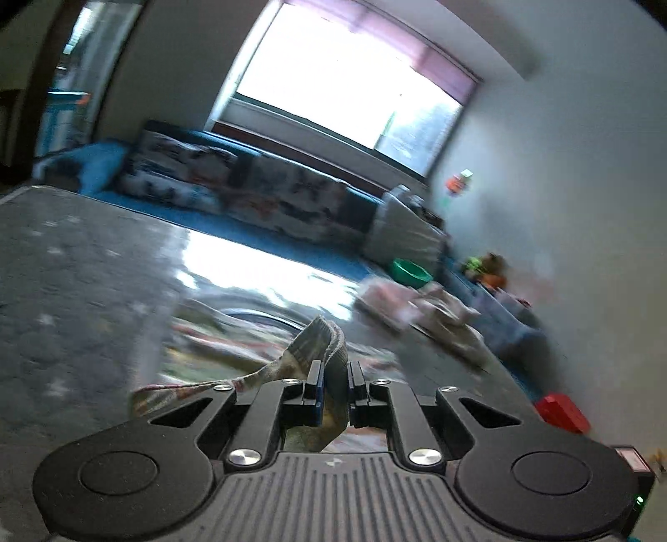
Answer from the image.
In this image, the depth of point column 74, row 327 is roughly 0.25m.
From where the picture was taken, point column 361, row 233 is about 2.08m away.
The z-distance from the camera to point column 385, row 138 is 2.62m.
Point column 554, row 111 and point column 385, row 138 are 1.57m apart.
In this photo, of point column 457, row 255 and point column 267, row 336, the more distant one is point column 457, row 255.
